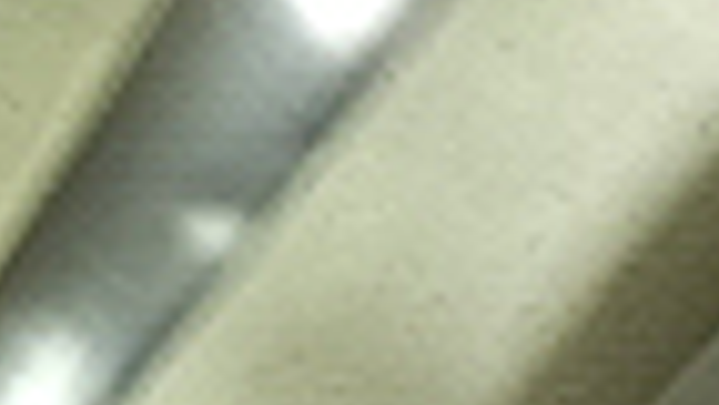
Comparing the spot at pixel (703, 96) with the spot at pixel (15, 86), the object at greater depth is the spot at pixel (15, 86).
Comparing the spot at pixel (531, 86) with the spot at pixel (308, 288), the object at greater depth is the spot at pixel (308, 288).
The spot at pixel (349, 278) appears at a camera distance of 70 cm.
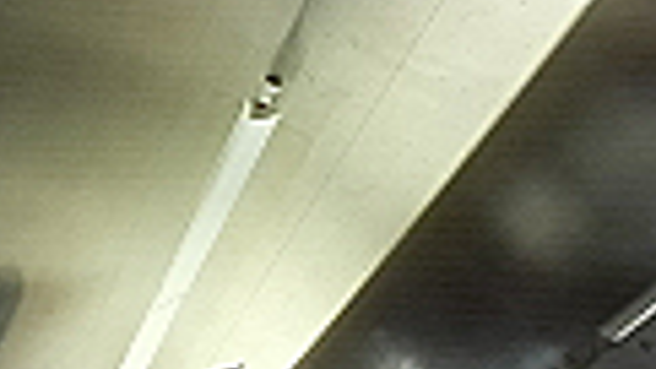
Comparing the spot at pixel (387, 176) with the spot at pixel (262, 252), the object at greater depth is the spot at pixel (262, 252).
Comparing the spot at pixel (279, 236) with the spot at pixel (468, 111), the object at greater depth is the spot at pixel (279, 236).
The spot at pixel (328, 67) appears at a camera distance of 84 cm.
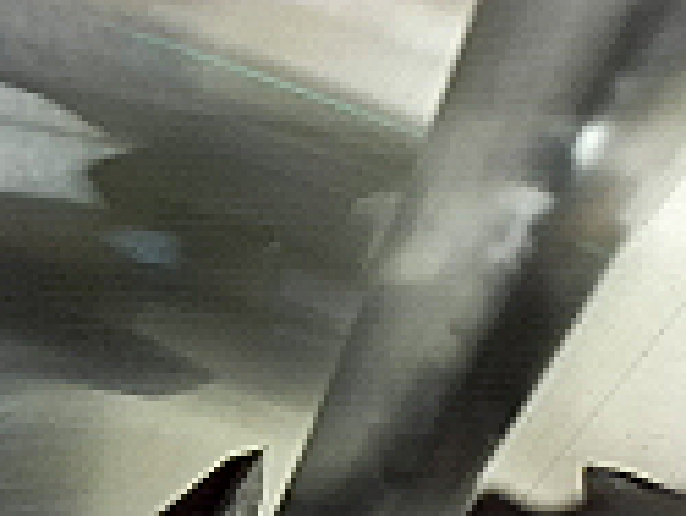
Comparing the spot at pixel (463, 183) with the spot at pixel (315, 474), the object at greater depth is the spot at pixel (315, 474).
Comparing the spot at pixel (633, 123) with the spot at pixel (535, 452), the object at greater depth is the spot at pixel (535, 452).
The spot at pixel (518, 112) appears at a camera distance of 7 cm.
